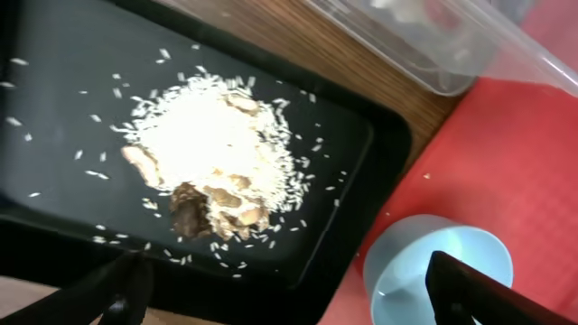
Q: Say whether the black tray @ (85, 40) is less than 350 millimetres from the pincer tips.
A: yep
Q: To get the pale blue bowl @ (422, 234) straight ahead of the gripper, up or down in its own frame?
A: down
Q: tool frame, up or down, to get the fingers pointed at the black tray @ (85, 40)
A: up
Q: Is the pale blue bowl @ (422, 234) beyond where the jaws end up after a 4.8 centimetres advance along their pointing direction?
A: yep
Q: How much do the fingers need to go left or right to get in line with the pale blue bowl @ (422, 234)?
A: right 9.8 centimetres
